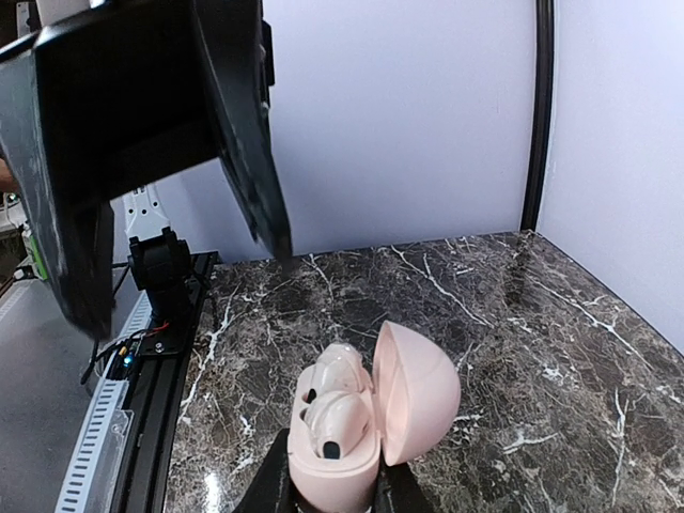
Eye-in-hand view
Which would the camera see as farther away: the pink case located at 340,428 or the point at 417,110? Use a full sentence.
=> Comparing the point at 417,110 and the pink case located at 340,428, the more distant object is the point at 417,110.
